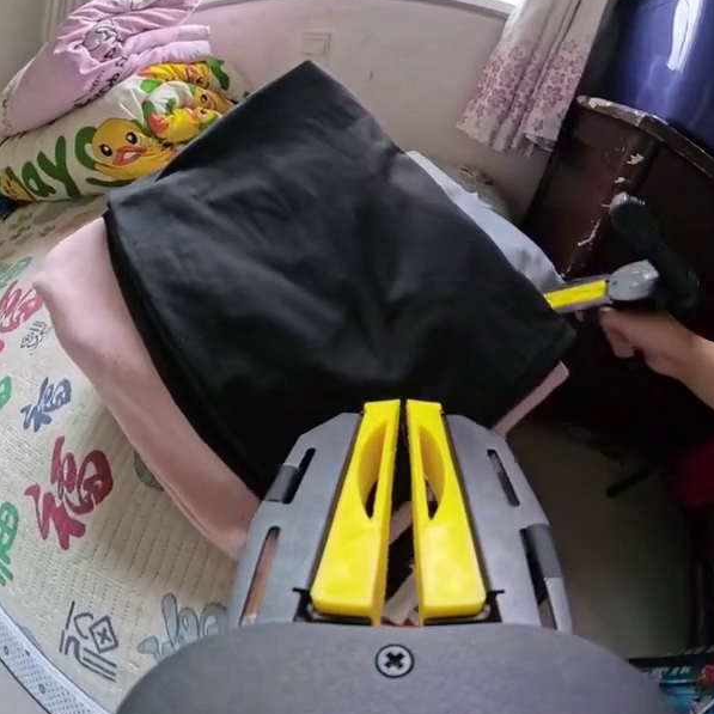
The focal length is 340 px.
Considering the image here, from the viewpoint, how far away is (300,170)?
249mm

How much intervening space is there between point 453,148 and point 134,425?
1.212m

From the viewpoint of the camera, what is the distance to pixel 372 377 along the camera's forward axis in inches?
7.68

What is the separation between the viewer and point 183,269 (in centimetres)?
21.0

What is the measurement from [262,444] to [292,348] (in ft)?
0.191

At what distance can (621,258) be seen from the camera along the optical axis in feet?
1.687

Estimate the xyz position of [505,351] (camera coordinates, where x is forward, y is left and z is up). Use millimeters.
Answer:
(204, -96, 5)

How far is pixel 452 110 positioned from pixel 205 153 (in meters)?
1.020

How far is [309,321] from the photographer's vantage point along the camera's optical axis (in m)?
0.205

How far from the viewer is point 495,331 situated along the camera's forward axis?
0.208 metres

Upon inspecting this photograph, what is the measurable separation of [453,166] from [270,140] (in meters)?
0.985

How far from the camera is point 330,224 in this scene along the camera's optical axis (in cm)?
23.3

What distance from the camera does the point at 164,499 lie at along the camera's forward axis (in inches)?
10.46

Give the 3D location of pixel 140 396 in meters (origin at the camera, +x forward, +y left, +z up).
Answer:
(0.204, 0.148, -0.022)

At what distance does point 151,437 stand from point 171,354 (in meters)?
0.064

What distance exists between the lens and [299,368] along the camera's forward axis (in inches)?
7.65

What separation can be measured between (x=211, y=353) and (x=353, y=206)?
0.471 feet

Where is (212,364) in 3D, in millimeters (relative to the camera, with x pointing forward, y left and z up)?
(191, 86, -3)
